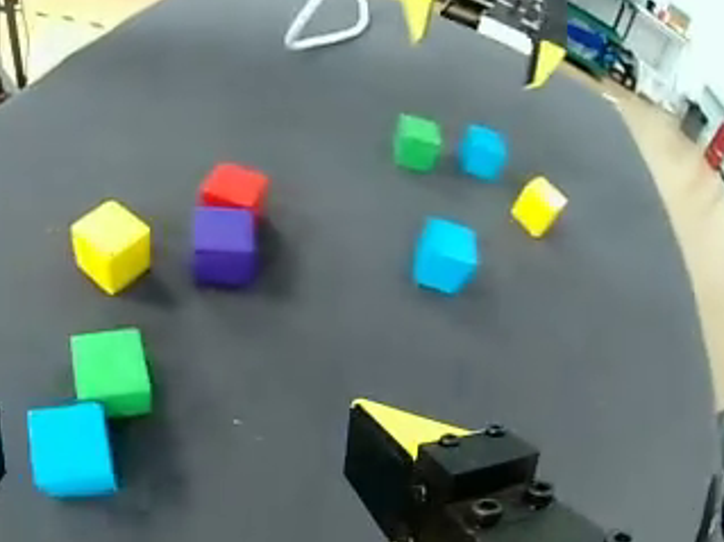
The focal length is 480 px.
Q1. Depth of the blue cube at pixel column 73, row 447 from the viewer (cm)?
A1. About 14.5 cm.

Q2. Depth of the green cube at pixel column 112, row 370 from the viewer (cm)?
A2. About 17.1 cm.

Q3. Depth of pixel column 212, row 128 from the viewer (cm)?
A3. About 33.6 cm.

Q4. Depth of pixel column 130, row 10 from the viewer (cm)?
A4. About 199.8 cm.

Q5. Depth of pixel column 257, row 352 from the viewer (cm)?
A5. About 23.5 cm.

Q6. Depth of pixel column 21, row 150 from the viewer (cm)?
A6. About 26.2 cm.

